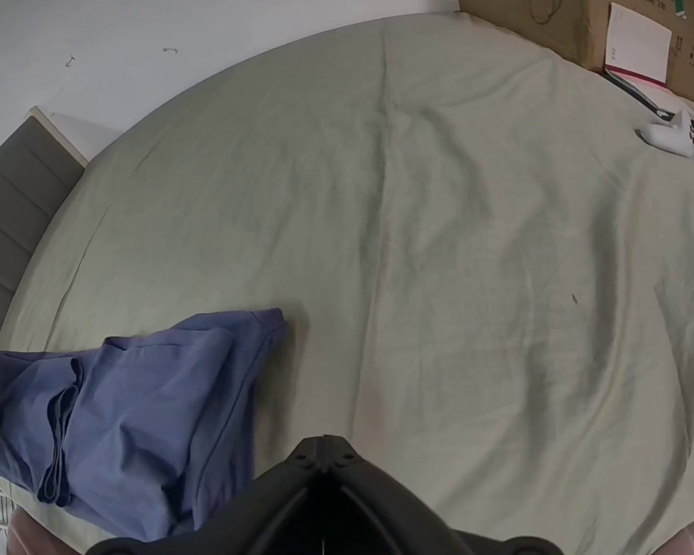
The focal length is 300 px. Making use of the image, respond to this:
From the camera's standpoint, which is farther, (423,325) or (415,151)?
(415,151)

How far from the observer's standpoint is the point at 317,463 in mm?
77

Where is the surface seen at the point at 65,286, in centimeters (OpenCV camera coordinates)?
(-44.8, -0.4, 33.5)

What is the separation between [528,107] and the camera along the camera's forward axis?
275 mm

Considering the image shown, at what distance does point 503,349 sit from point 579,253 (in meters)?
0.10

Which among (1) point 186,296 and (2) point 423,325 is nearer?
(2) point 423,325

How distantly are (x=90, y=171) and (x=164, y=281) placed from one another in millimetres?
925

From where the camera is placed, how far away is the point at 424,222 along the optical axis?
21.2 centimetres

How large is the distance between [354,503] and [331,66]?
0.61 metres

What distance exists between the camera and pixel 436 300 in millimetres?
177

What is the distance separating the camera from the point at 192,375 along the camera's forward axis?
0.546 feet

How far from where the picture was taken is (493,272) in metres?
0.18

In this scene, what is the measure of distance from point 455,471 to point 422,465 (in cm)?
1.7

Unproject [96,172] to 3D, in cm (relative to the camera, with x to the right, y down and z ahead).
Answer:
(-74.5, -35.6, 66.1)

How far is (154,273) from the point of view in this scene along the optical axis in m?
0.27

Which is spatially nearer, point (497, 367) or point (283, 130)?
point (497, 367)

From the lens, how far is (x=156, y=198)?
1.179 ft

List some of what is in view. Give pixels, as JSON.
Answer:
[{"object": "shirt", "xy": [144, 405]}]
